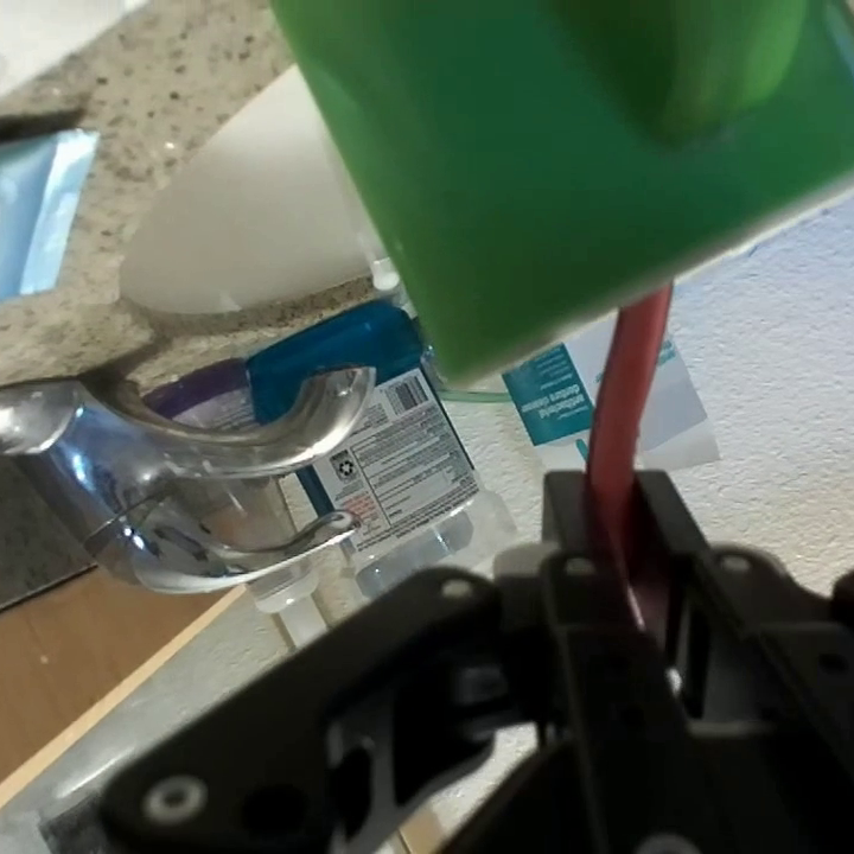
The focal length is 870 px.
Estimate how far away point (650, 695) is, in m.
0.09
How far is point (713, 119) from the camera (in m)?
0.10
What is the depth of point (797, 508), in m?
0.88
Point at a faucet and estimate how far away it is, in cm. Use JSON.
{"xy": [108, 458], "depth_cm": 39.1}
